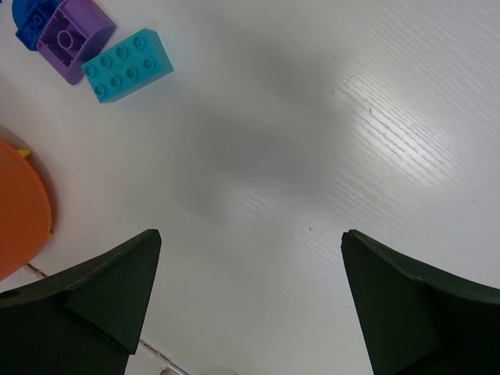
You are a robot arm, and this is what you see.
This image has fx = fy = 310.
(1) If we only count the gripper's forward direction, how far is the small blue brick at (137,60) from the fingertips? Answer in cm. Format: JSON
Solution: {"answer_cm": 14.4}
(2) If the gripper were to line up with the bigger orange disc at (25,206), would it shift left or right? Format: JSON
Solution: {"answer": "left"}
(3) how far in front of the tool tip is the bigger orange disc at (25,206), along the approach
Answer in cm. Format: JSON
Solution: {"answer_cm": 8.1}
